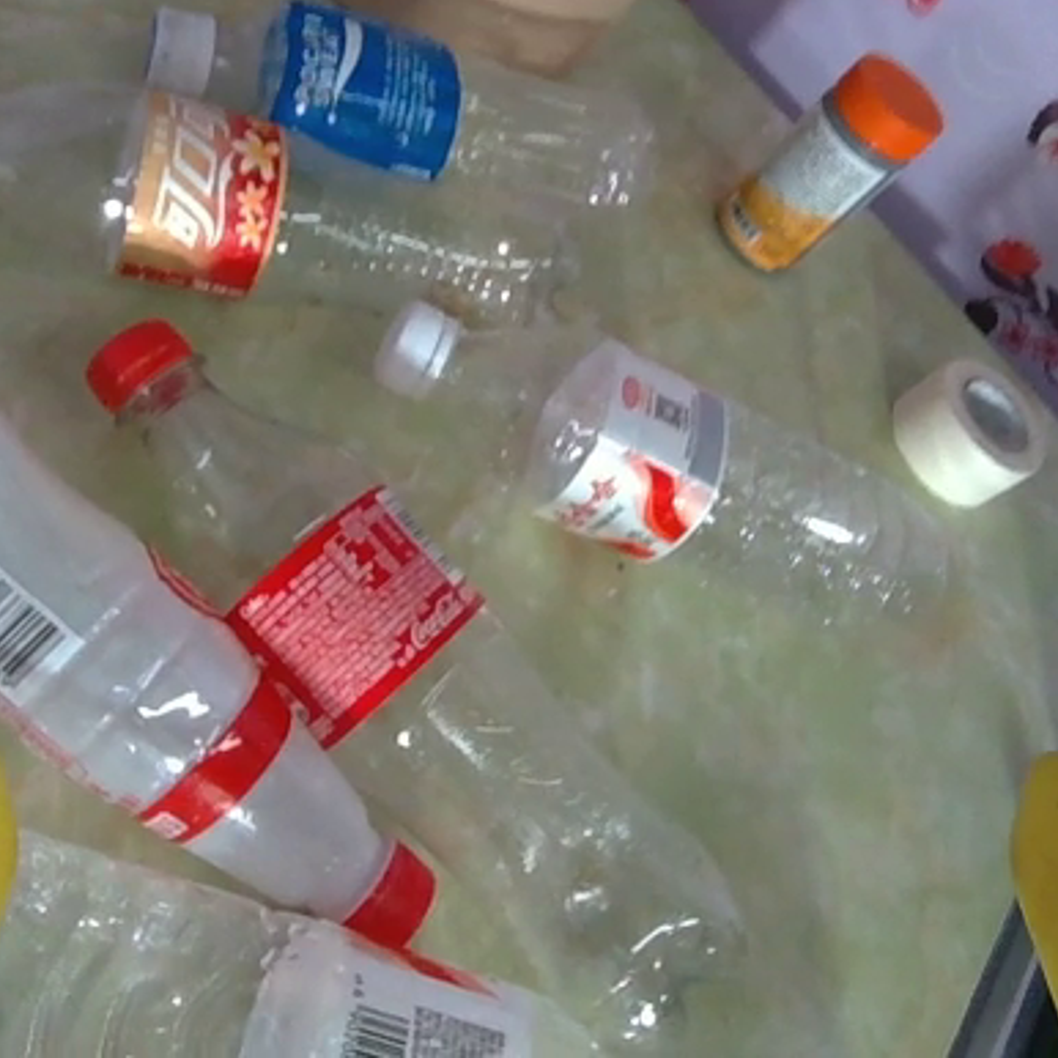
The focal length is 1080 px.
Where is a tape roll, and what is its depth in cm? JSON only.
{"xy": [971, 439], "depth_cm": 50.7}
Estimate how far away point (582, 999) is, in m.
0.291
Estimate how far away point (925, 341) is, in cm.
60.5
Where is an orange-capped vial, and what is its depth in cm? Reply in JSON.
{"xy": [872, 124], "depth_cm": 48.5}
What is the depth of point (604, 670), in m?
0.382
